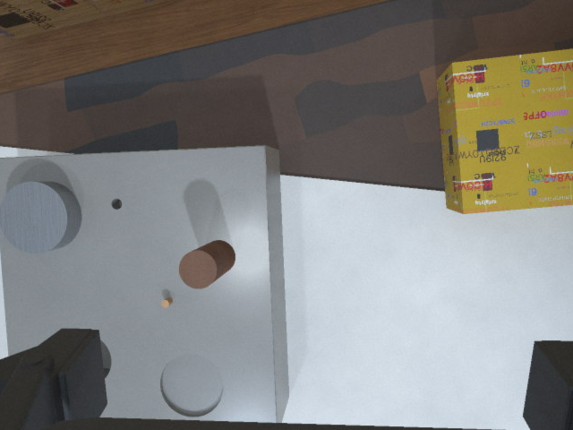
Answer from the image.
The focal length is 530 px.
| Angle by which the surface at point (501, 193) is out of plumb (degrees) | 90° |
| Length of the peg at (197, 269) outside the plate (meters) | 0.040 m |
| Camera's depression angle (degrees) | 82° |
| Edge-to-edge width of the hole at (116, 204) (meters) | 0.006 m |
